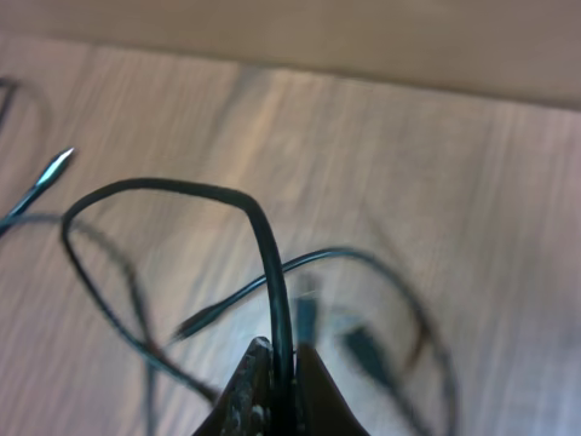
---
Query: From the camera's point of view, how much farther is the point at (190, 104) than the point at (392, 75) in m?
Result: That's about 0.037 metres.
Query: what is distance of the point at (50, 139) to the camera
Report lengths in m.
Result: 0.288 metres from the camera.
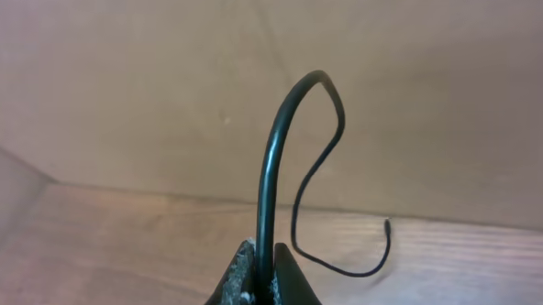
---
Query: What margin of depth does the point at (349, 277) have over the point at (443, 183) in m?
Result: Something like 0.066 metres.
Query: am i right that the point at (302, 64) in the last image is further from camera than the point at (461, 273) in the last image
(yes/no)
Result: no
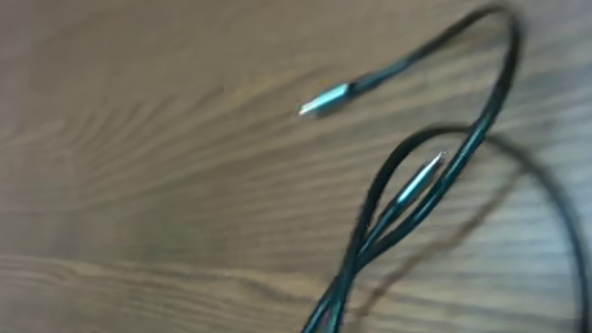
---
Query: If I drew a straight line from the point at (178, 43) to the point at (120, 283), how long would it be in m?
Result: They're about 0.181 metres apart.
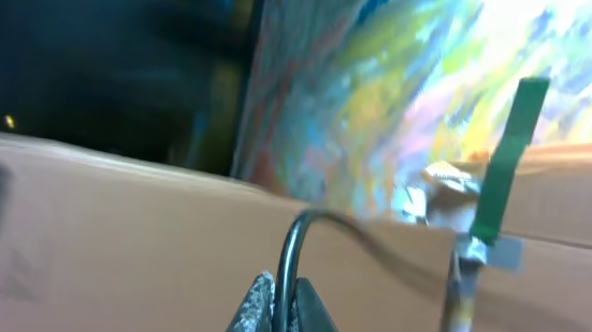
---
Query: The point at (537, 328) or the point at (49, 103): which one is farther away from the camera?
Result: The point at (49, 103), by depth.
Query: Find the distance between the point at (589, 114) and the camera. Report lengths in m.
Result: It's roughly 0.483 metres from the lens.
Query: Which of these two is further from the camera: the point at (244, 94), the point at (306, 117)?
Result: Probably the point at (244, 94).
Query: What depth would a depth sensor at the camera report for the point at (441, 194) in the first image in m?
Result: Somewhere near 0.221 metres.
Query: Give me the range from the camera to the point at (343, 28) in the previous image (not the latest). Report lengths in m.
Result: Depth: 0.289 metres.
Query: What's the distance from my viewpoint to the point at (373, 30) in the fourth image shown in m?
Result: Estimated at 1.054 metres.
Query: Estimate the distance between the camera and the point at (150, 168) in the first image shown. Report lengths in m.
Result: About 0.264 metres from the camera.
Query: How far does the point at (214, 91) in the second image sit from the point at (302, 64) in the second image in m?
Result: That's roughly 0.112 metres.
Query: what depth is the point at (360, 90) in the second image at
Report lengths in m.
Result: It's 0.268 metres away.
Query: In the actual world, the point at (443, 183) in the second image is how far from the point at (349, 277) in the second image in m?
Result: I get 0.178 metres.
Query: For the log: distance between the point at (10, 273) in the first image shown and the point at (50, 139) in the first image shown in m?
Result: They're about 0.099 metres apart.
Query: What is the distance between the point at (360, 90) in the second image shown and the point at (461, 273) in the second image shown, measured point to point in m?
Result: It comes to 0.276 metres.
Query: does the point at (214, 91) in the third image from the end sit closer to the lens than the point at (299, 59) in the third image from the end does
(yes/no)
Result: no
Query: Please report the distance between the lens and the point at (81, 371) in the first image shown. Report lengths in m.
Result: Maybe 0.243 metres.
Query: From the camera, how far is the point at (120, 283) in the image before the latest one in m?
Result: It's 0.367 metres away.
